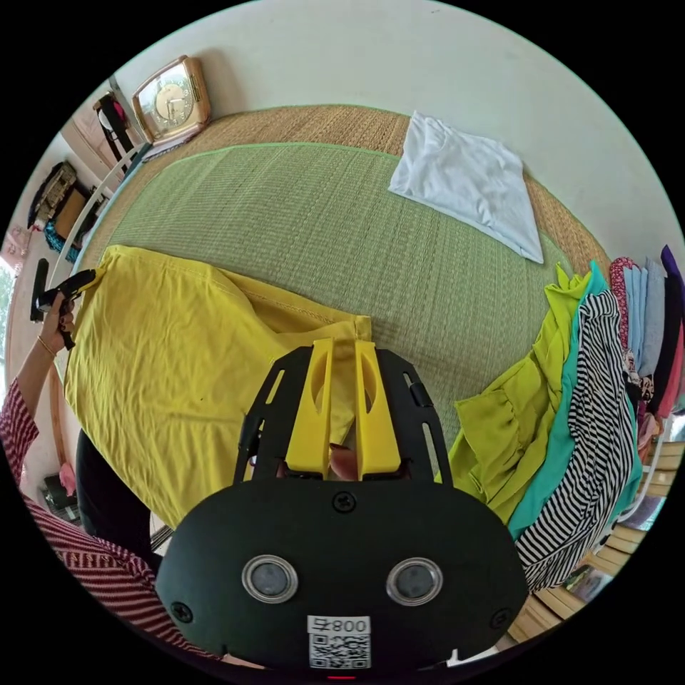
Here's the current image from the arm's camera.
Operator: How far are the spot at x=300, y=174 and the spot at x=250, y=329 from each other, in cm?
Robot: The distance from the spot at x=300, y=174 to the spot at x=250, y=329 is 26.4 centimeters.
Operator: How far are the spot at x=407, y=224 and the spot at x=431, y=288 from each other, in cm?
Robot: The distance from the spot at x=407, y=224 to the spot at x=431, y=288 is 9.9 centimeters.
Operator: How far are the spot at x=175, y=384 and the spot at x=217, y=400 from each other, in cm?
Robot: The distance from the spot at x=175, y=384 to the spot at x=217, y=400 is 7.5 centimeters.
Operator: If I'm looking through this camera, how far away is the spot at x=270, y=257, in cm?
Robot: The spot at x=270, y=257 has a depth from the camera of 22.8 centimeters.
